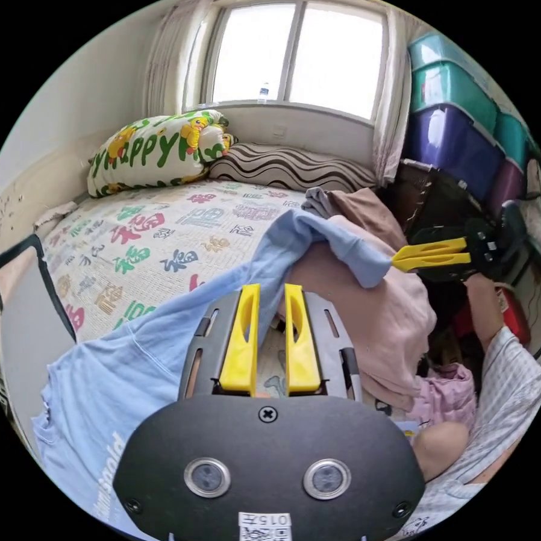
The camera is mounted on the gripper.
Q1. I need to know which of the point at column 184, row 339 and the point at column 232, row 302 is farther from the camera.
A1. the point at column 184, row 339

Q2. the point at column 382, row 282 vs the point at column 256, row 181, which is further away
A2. the point at column 256, row 181

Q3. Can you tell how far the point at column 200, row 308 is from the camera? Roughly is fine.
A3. 244 millimeters

